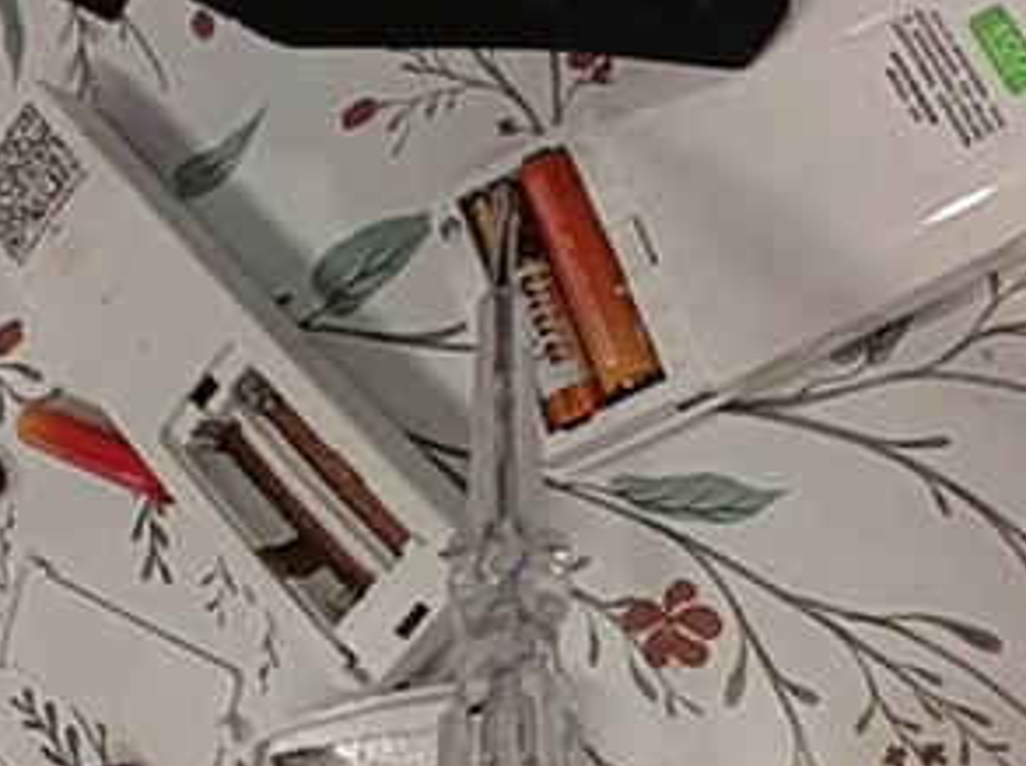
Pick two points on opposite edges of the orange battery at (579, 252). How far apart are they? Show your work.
Actual size ≈ 4.3 cm
Edges: (539, 154), (636, 391)
Size in the image = √((636 − 539)² + (391 − 154)²) = 256 px
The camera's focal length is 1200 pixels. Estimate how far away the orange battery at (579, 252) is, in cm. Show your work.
Distance from the camera = focal length × actual size / size in the image = 1200 × 4.3 / 256 = 20.2 cm
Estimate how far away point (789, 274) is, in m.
0.178
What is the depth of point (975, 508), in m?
0.175
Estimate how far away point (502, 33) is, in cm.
16.6
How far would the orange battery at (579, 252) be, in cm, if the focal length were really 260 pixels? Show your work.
Distance from the camera = focal length × actual size / size in the image = 260 × 4.3 / 256 = 4.4 cm
